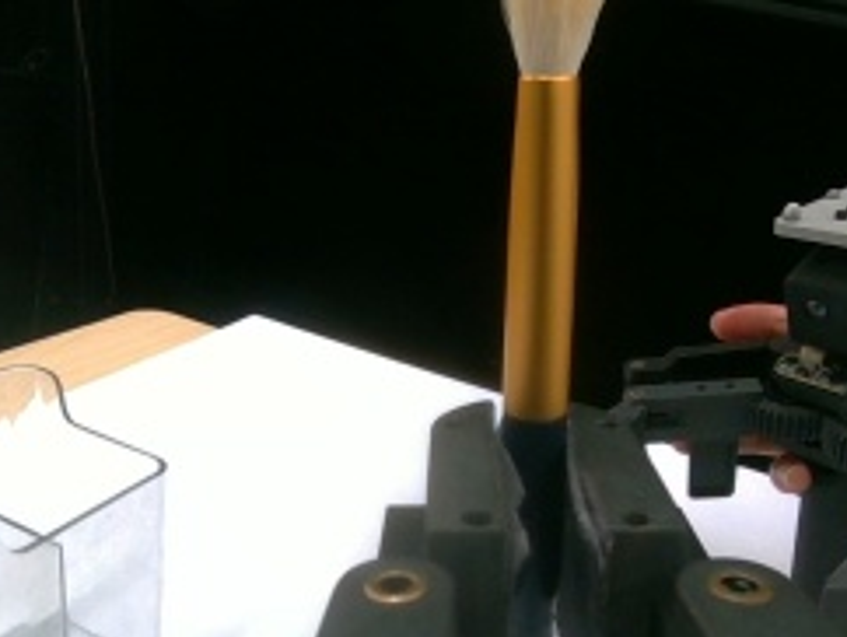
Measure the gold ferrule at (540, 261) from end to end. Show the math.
Real size ≈ 3.9 cm
Endpoints: (534, 419), (549, 79)
Size in pixels = √((549 - 534)² + (419 - 79)²) = 340 px
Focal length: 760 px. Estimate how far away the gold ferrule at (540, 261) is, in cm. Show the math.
Distance from the camera = focal length × real size / size in pixels = 760 × 3.9 / 340 = 8.7 cm
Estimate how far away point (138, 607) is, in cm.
23.9
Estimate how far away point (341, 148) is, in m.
1.14
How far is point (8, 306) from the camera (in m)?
1.33
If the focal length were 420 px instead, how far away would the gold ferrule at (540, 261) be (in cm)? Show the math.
Distance from the camera = focal length × real size / size in pixels = 420 × 3.9 / 340 = 4.8 cm
